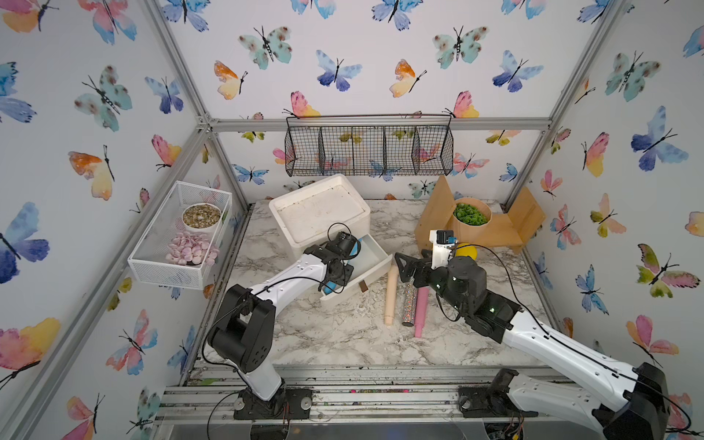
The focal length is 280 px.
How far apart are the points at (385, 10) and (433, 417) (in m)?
1.096
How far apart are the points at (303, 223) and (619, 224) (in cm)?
86.1
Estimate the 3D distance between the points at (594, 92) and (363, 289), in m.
0.887
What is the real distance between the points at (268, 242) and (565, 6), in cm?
117.3
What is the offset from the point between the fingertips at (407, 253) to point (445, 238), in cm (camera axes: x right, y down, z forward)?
6.4, -4.2, -12.0
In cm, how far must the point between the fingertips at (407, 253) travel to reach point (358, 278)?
19.0
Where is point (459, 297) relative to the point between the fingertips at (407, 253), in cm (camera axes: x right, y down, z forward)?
8.4, 8.2, -15.6
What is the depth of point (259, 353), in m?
0.471
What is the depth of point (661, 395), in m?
0.403
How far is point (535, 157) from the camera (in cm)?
104.2
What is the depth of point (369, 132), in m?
0.956
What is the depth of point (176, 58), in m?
0.781
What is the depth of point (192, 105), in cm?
87.8
